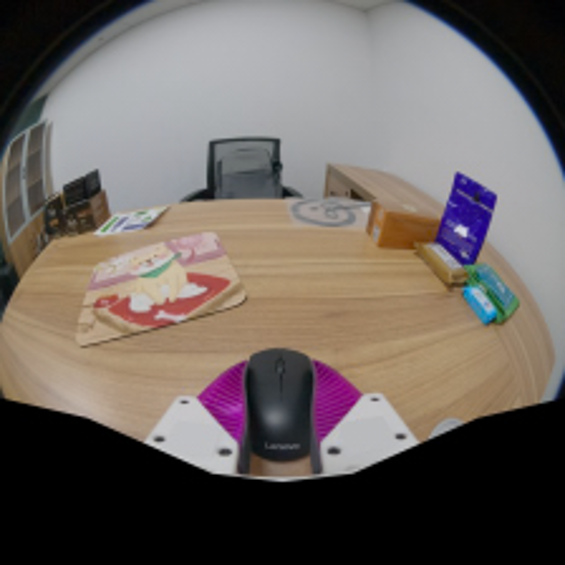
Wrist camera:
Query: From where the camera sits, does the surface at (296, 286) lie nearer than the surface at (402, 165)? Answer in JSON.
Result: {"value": true}
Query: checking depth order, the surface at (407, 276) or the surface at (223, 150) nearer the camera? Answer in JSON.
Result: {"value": "surface at (407, 276)"}
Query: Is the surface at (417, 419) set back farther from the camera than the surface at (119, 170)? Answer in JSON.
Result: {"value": false}
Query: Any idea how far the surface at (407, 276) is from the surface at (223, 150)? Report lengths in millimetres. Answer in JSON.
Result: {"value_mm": 1199}
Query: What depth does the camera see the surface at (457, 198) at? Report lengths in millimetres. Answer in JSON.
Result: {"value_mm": 341}
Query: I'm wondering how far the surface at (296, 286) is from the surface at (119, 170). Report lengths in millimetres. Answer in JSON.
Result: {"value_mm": 1972}
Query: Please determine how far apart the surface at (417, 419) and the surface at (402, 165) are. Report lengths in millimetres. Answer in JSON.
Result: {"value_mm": 1463}
